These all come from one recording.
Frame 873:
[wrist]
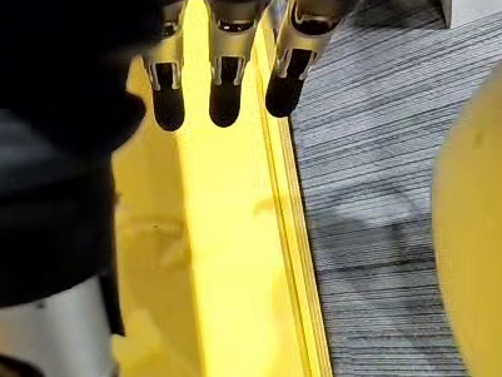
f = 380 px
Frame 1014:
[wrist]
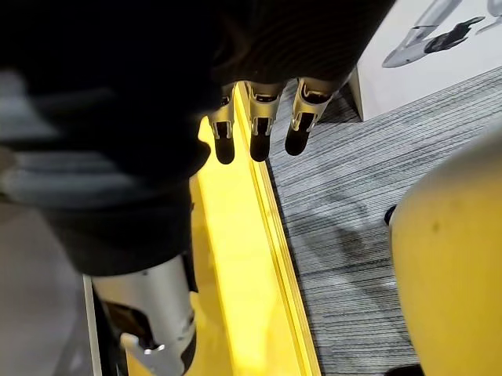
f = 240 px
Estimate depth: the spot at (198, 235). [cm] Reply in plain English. In camera coordinates, the spot at (198, 235) has a depth of 49.9 cm.
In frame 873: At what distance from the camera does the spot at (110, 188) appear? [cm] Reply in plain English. The depth of the spot at (110, 188) is 6.7 cm.
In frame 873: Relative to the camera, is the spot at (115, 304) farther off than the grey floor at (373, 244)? no
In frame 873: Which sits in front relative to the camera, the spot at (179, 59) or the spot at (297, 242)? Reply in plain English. Of the spot at (179, 59) and the spot at (297, 242), nearest the camera position is the spot at (179, 59).
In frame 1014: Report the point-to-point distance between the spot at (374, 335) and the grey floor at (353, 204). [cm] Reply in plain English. The actual distance between the spot at (374, 335) and the grey floor at (353, 204) is close to 27.3 cm.
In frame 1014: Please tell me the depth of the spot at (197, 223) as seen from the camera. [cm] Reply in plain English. Along the camera's viewing axis, the spot at (197, 223) is 51.0 cm out.
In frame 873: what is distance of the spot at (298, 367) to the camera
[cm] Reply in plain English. From where the picture was taken, the spot at (298, 367) is about 46.5 cm away.
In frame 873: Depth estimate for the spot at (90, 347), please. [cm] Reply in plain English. Along the camera's viewing axis, the spot at (90, 347) is 7.3 cm out.
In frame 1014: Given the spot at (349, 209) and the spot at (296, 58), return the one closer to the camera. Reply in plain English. Measured from the camera, the closer of the spot at (349, 209) and the spot at (296, 58) is the spot at (296, 58).
